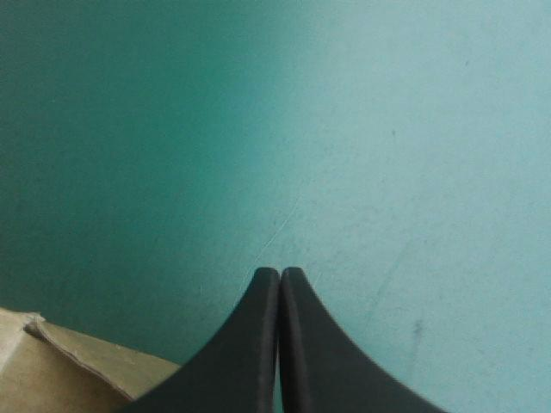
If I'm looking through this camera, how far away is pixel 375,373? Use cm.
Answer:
~7.1 cm
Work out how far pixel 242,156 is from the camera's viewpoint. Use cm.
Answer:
~33.6 cm
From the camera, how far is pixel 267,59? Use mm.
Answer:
~362 mm
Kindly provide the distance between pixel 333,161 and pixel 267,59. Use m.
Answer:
~0.109 m
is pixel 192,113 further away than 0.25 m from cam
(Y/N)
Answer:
Y
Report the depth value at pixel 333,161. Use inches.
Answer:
~12.8 in
